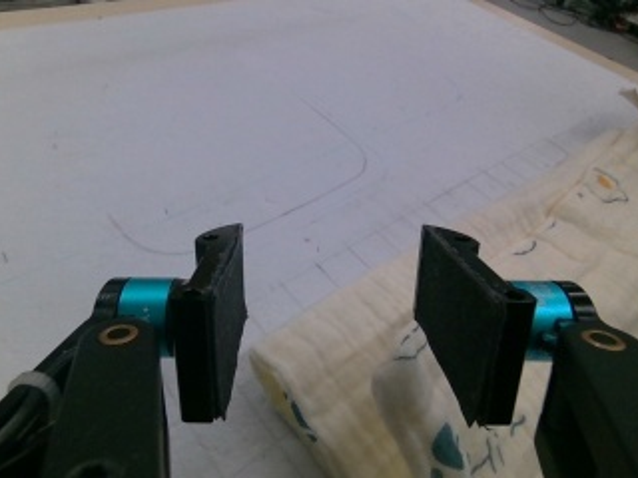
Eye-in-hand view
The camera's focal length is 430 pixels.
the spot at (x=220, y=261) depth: 8.3 centimeters
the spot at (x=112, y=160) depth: 20.9 centimeters
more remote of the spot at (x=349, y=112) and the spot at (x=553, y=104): the spot at (x=553, y=104)
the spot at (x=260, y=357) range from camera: 13.5 centimeters
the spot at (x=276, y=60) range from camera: 31.4 centimeters
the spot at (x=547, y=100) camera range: 36.0 centimeters
